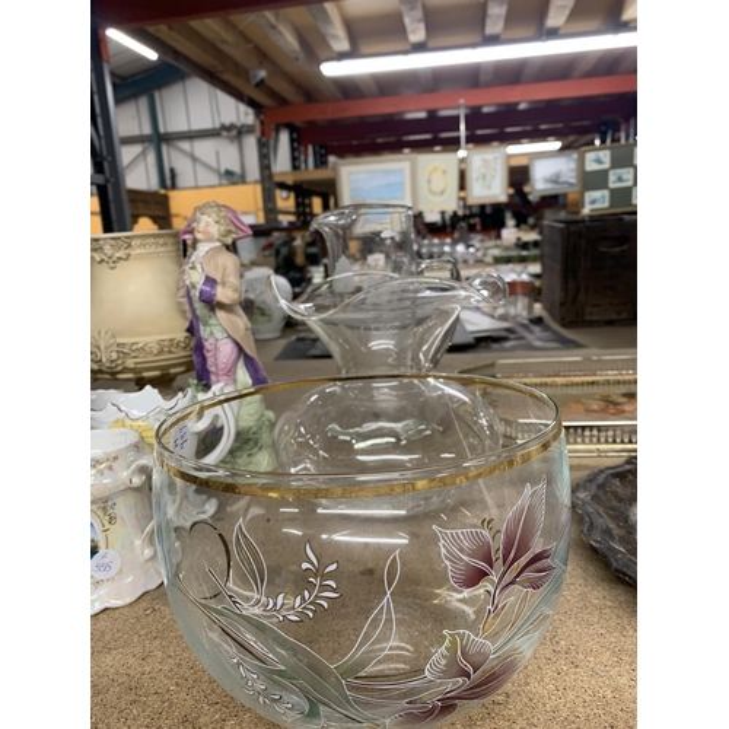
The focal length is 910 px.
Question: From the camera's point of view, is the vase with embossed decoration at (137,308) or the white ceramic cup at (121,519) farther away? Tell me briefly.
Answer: That would be the vase with embossed decoration.

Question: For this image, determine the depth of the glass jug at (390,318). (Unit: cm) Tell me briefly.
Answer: Approximately 70.3 cm.

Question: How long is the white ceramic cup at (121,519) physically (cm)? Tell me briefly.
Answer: Around 11.8 cm, longest side.

